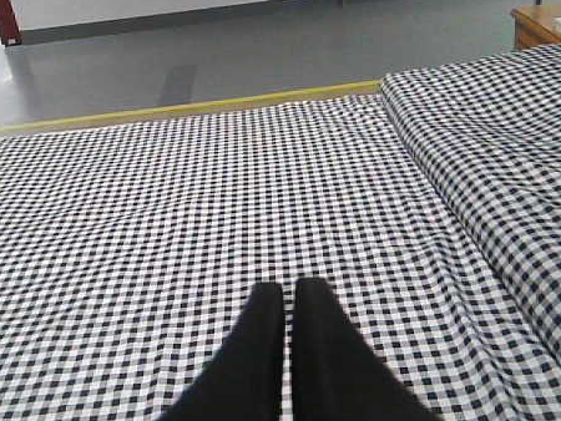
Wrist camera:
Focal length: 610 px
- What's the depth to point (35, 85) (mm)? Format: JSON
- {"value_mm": 3642}
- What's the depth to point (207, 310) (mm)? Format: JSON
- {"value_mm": 838}
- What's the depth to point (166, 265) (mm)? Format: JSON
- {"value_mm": 941}
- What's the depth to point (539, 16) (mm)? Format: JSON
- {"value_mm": 1854}
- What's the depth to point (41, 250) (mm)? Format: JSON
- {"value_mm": 1027}
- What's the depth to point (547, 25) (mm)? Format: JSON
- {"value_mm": 1764}
